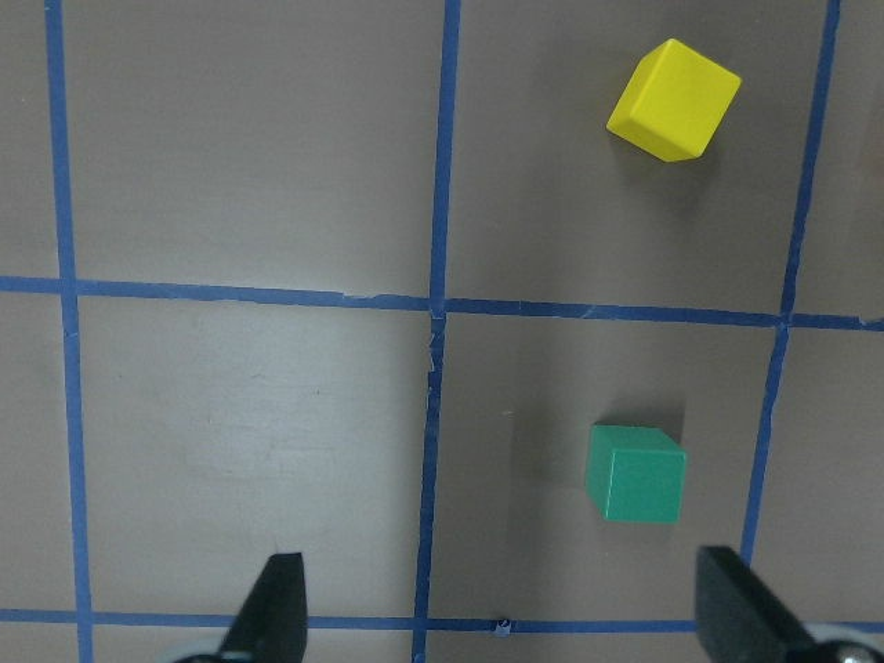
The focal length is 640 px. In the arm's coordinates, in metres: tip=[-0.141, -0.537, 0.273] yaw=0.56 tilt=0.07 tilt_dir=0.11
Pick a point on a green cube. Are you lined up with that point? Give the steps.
Green cube: at (637, 474)
Where the gripper would land: (440, 360)
Offset right in the picture ≈ 0.121 m
Offset up in the picture ≈ -0.070 m
Picture right, in the arm's axes = (cos(yaw), sin(yaw)) = (cos(0.56), sin(0.56)) = (0.847, 0.531)
Picture up, in the arm's axes = (-sin(yaw), cos(yaw)) = (-0.531, 0.847)
Move = offset right × picture right + offset up × picture up = 0.121 × (0.847, 0.531) + (-0.070) × (-0.531, 0.847) = (0.140, 0.005) m
Goal = tip + move = (-0.141, -0.537) + (0.140, 0.005) = (-0.001, -0.532) m
Distance to move = √(0.140² + 0.005²) = 0.140 m
Lined up (within 0.02 m)? 0.140 ≥ 0.02, so no
